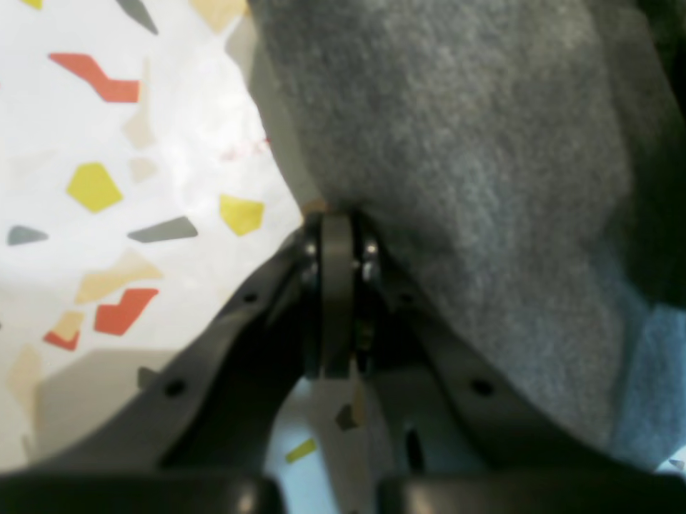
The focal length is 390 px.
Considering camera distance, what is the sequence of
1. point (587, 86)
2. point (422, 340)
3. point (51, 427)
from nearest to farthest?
point (422, 340), point (51, 427), point (587, 86)

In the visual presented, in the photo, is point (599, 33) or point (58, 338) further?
point (599, 33)

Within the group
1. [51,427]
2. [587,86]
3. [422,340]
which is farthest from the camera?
[587,86]

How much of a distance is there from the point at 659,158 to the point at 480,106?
0.249 feet

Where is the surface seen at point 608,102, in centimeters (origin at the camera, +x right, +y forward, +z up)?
(8.8, 13.1, 5.1)

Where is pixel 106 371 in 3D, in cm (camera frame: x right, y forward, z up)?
(-6.3, 10.0, -3.0)

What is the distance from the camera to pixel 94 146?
97mm

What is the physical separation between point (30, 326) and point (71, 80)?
0.062m

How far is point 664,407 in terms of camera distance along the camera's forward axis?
0.154 m

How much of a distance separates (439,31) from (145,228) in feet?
0.320

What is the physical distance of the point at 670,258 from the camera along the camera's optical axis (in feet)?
0.485

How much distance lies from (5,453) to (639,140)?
21.1 centimetres

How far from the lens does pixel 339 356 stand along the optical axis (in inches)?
3.97

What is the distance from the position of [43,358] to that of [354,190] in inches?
3.64

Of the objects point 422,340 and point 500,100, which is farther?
point 500,100

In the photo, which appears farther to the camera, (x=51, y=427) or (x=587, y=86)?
(x=587, y=86)

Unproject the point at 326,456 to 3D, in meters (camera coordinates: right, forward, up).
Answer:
(-0.005, 0.119, -0.062)

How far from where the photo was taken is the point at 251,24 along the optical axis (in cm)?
10.6

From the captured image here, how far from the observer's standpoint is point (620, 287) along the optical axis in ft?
0.465

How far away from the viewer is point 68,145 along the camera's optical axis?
0.094m

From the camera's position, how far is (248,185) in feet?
0.360

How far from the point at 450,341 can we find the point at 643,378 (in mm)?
125

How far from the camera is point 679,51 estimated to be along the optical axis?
0.478ft
